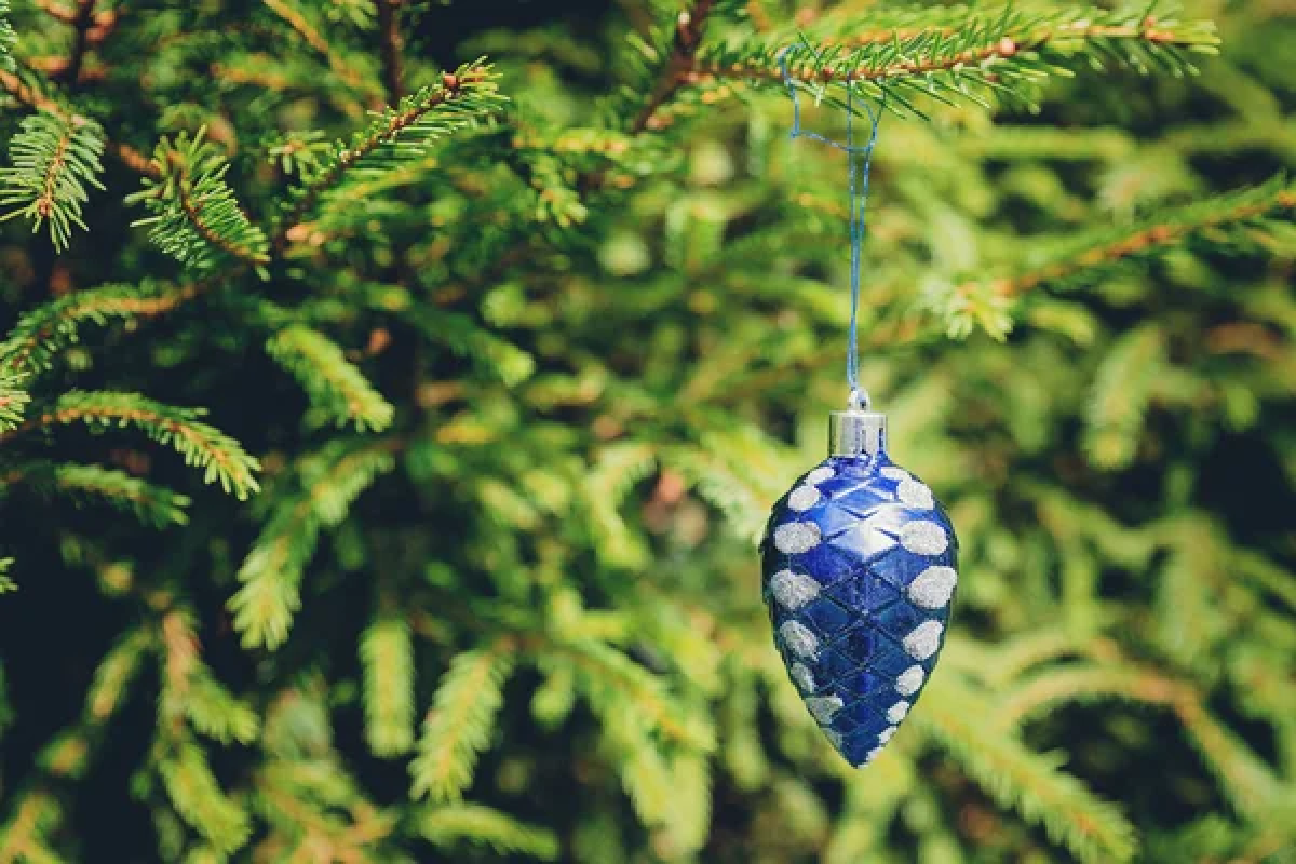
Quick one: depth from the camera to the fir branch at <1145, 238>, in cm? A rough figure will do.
28 cm.
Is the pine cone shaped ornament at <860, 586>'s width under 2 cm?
No.
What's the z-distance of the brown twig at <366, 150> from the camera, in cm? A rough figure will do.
23 cm.
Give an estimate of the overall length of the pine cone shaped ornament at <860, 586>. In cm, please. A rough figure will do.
8 cm.
